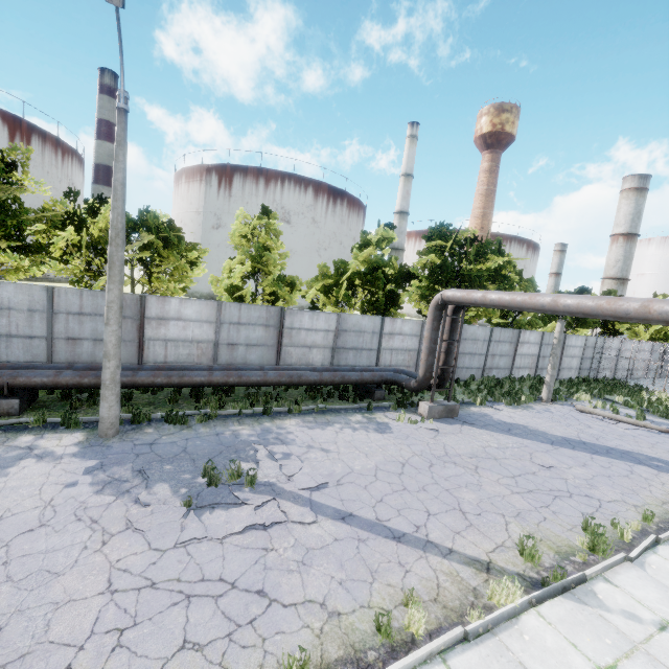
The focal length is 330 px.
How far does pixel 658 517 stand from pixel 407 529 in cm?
689

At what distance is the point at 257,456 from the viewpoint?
29.8 feet

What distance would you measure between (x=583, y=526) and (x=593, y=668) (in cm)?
362

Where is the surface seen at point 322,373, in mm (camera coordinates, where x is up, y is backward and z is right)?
(-1664, -14203, -510)

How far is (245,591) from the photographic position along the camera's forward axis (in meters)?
5.09

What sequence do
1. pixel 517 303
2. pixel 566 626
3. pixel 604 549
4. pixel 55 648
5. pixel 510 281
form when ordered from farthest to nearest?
pixel 510 281
pixel 517 303
pixel 604 549
pixel 566 626
pixel 55 648

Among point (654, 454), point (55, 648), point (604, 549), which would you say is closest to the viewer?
point (55, 648)

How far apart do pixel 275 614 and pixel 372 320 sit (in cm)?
1466

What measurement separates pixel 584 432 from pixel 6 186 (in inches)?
982

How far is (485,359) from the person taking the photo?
22.6 meters

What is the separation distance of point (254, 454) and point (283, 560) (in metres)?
3.81

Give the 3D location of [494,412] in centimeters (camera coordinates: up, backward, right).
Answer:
(-371, -1592, 764)

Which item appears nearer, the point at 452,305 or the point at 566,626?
the point at 566,626

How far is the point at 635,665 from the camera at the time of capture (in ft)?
15.3

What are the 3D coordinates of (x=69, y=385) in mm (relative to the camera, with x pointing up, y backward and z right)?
(-1558, -10281, -8145)

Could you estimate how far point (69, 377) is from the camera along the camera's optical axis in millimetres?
10273

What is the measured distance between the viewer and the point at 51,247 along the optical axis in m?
13.5

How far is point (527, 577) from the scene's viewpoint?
19.7ft

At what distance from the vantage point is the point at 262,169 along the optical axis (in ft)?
244

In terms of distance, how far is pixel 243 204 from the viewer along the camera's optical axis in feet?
247

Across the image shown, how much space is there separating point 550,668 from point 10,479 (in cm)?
1010

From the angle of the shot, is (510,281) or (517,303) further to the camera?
(510,281)
